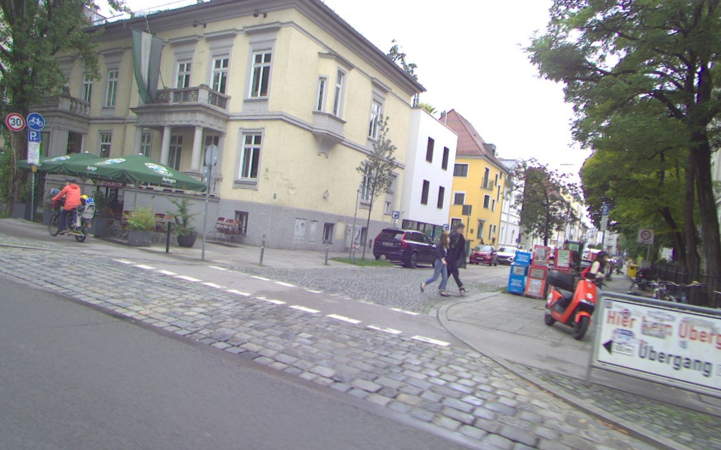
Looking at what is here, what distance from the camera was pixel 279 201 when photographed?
810 inches

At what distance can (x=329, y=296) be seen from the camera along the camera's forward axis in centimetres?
928

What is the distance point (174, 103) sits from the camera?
2172 centimetres

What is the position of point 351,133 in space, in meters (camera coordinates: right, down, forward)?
(-0.50, -4.84, 25.22)

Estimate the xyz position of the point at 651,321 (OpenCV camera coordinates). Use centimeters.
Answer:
(304, 97, 484)

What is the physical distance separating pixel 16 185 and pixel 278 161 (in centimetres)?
1085

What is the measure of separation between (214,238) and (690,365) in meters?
18.9

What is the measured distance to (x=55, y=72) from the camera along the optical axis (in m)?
19.1

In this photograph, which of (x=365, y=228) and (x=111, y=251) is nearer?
(x=111, y=251)

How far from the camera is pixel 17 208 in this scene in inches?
694

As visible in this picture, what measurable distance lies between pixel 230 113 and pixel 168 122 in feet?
9.61

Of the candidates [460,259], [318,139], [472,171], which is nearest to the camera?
[460,259]

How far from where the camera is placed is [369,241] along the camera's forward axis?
91.7ft

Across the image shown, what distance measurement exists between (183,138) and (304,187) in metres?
7.01

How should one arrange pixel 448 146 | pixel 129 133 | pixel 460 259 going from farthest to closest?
pixel 448 146, pixel 129 133, pixel 460 259

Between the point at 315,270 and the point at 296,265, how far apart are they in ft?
3.45

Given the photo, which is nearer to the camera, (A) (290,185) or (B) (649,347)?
(B) (649,347)

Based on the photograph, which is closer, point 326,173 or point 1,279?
point 1,279

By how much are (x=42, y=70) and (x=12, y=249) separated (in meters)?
11.5

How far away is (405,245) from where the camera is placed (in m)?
21.0

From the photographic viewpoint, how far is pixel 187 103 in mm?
21253

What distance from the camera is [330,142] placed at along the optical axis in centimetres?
2313

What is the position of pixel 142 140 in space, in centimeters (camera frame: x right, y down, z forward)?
(-1103, -412, 2307)
